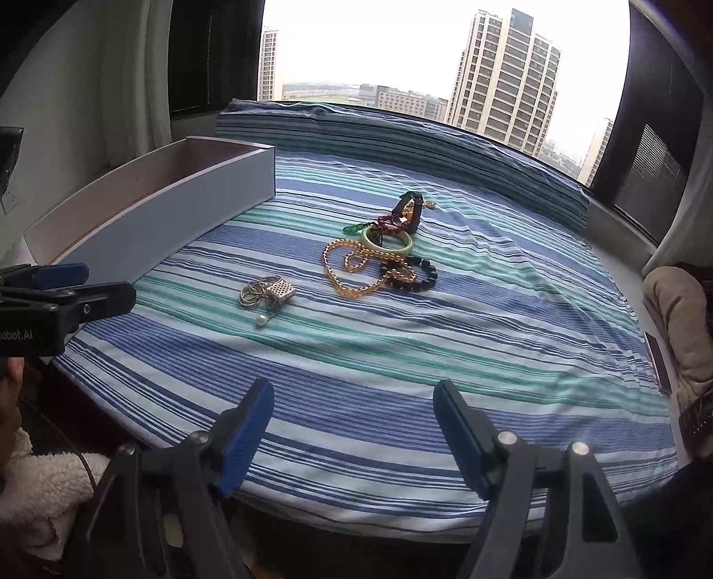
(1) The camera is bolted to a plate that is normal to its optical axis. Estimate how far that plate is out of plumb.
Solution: Around 44 degrees
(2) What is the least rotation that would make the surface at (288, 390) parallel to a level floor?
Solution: Around 0 degrees
